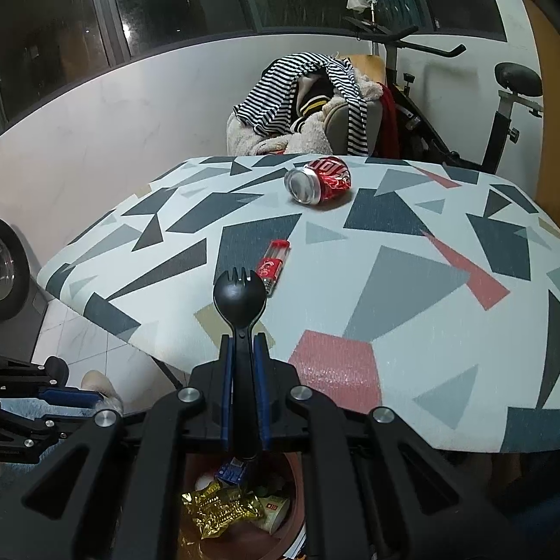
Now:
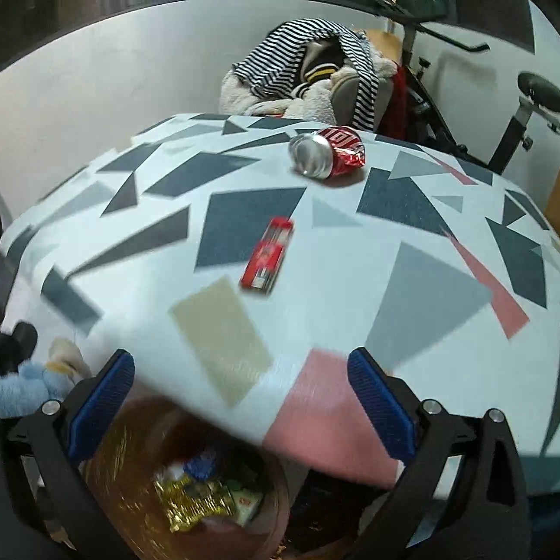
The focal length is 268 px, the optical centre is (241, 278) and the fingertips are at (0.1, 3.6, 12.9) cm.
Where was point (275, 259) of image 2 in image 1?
[274, 269]
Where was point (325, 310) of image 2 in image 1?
[314, 304]
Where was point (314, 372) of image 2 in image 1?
[305, 348]
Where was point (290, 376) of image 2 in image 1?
[286, 354]
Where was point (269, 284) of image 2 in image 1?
[270, 289]
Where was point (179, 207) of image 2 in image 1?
[197, 239]
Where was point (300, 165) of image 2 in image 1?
[295, 195]
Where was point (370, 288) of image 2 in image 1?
[352, 284]
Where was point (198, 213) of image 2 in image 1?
[214, 243]
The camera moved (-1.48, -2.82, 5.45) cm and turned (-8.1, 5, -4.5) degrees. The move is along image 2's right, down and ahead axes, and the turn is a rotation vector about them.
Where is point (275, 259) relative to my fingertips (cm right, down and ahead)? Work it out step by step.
In image 1: (274, 269)
Lens distortion: small
Without the rotation = (274, 269) rotated by (8.1, -5, 4.5) degrees = (253, 233)
Disparity in y = 233 - 259 = -26 px
Pixels from centre = 233 - 278 = -45 px
Depth = (focal length * move down - pixels from centre * move ahead) / disparity = (268 * (-2.82) - (-45) * 5.45) / (-26) = (-755.76 - (-245.25)) / (-26) = -510.51 / (-26) = 19.6 cm
Right of the camera = (x - centre x) * depth / focal length = (275 - 241) * 19.6 / 268 = 2.5 cm
Down from the camera = (y - centre y) * depth / focal length = (259 - 278) * 19.6 / 268 = -1.4 cm
From the fingertips = (right, down, depth) - fingertips = (2.5, -1.4, 19.6) - (0.1, 3.6, 12.9) = (2.4, -5.0, 6.7) cm
Would the fingertips close on that exact spot? no
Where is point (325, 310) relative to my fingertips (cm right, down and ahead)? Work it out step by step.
In image 1: (314, 304)
Lens distortion: small
Without the rotation = (314, 304) rotated by (8.1, -5, 4.5) degrees = (288, 271)
Disparity in y = 271 - 310 = -39 px
Pixels from centre = 271 - 278 = -7 px
Depth = (focal length * move down - pixels from centre * move ahead) / disparity = (268 * (-2.82) - (-7) * 5.45) / (-39) = (-755.76 - (-38.15)) / (-39) = -717.61 / (-39) = 18.4 cm
Right of the camera ≈ 6.0 cm
Down from the camera ≈ 2.4 cm
From the fingertips = (right, down, depth) - fingertips = (6.0, 2.4, 18.4) - (0.1, 3.6, 12.9) = (5.9, -1.2, 5.5) cm
Would the fingertips close on that exact spot? no
